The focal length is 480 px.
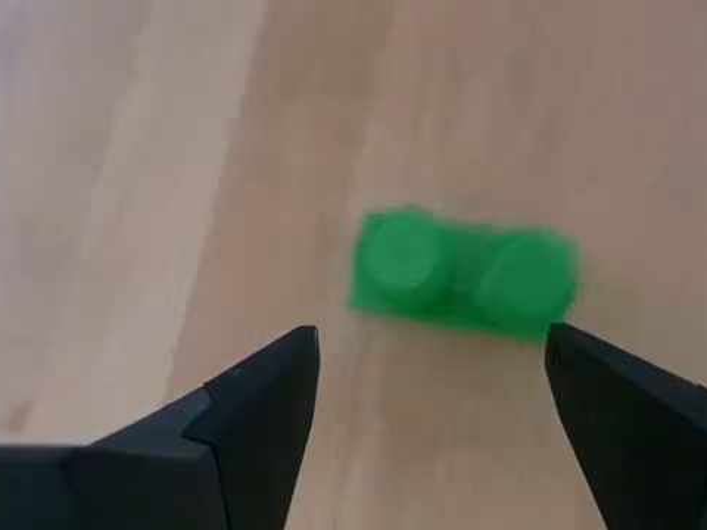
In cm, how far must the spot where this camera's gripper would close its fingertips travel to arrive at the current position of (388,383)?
4.7

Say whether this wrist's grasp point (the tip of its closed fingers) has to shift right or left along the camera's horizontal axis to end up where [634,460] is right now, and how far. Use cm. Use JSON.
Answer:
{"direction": "right", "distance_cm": 2.6}

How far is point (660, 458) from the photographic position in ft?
0.21

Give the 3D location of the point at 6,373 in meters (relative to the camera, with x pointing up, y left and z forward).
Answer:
(-0.038, 0.121, 0.174)

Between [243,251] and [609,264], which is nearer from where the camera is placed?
[609,264]

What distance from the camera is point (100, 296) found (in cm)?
17.3

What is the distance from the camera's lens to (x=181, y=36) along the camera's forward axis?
18.5 cm

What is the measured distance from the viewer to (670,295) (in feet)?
0.46

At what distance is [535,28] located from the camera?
0.16m

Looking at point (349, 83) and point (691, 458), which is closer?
point (691, 458)

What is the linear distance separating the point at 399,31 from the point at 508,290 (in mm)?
108

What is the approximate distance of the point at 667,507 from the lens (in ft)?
0.21

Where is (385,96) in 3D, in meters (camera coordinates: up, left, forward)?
(0.059, -0.011, 0.167)

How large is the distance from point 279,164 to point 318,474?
104 mm

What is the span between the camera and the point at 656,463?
0.07 m

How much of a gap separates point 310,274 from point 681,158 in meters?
0.13

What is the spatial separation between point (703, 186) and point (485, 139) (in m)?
0.07

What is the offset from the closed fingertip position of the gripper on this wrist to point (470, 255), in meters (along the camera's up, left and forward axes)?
(0.023, -0.014, 0.021)

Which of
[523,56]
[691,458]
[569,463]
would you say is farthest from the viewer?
[523,56]

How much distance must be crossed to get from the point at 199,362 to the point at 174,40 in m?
0.12

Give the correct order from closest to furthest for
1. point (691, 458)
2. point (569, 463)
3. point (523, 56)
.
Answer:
point (691, 458)
point (569, 463)
point (523, 56)

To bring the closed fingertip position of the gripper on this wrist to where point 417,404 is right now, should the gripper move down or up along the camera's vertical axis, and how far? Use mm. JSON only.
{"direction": "down", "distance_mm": 24}

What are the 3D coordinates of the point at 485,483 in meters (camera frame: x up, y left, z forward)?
(-0.067, -0.040, 0.141)

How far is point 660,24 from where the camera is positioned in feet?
0.51

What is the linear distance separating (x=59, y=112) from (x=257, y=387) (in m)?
0.17

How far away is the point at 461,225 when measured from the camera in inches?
6.10

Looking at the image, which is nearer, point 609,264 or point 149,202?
point 609,264
